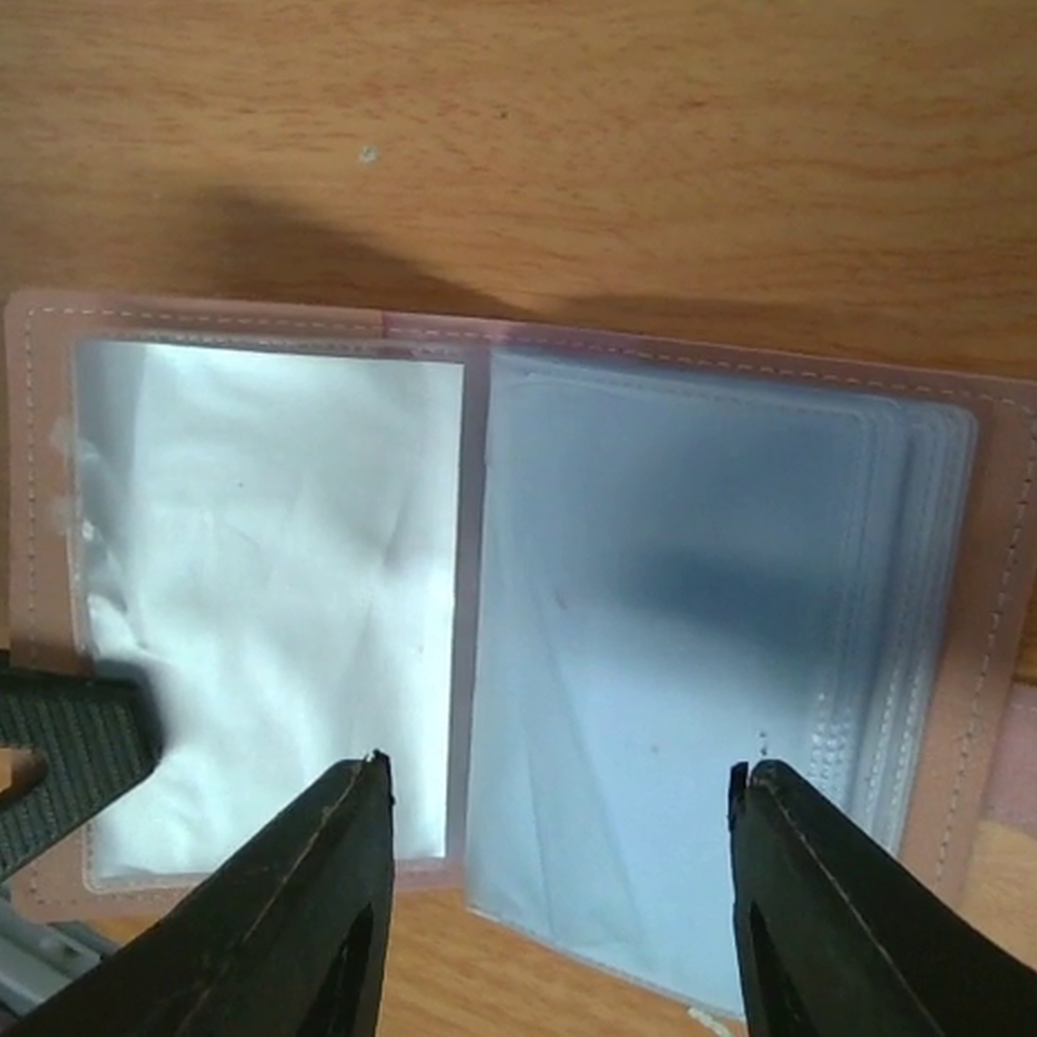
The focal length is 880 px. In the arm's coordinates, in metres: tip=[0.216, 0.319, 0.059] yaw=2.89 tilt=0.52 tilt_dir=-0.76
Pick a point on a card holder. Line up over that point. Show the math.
Card holder: at (558, 565)
Spot straight below the gripper: (665, 694)
Error right in the image ≈ -0.016 m
Error up in the image ≈ 0.017 m
Image right, in the arm's axes = (cos(yaw), sin(yaw)) = (cos(2.89), sin(2.89)) = (-0.969, 0.249)
Image up, in the arm's axes = (-sin(yaw), cos(yaw)) = (-0.249, -0.969)
Move = error right × image right + error up × image up = -0.016 × (-0.969, 0.249) + 0.017 × (-0.249, -0.969) = (0.011, -0.020) m
Target = tip + move = (0.216, 0.319) + (0.011, -0.020) = (0.227, 0.299) m
Length of the move = √(0.011² + (-0.020)²) = 0.023 m
Lined up before moving (within 0.02 m)? 0.023 ≥ 0.02, so no
